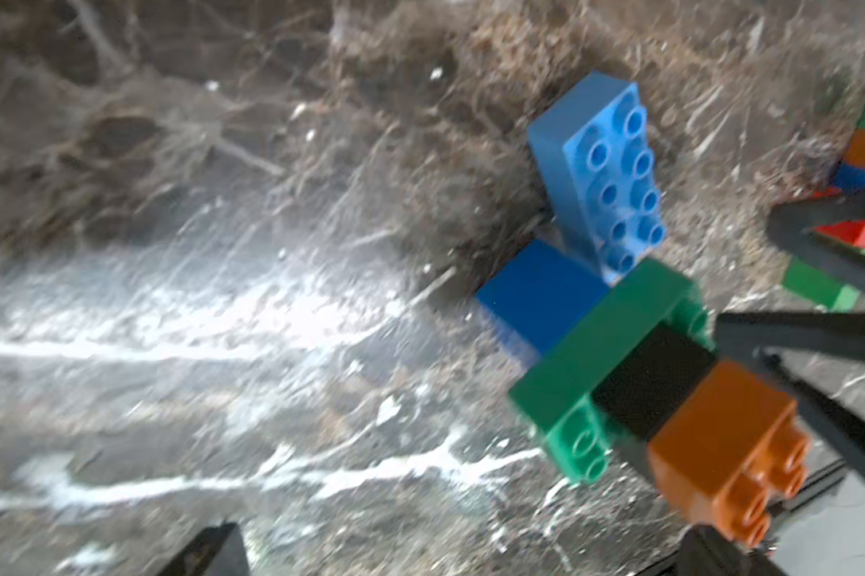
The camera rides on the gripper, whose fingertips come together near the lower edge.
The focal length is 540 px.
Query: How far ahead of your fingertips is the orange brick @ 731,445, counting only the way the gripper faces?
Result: About 3.2 centimetres.
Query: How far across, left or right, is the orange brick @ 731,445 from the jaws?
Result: Right 6.6 centimetres.
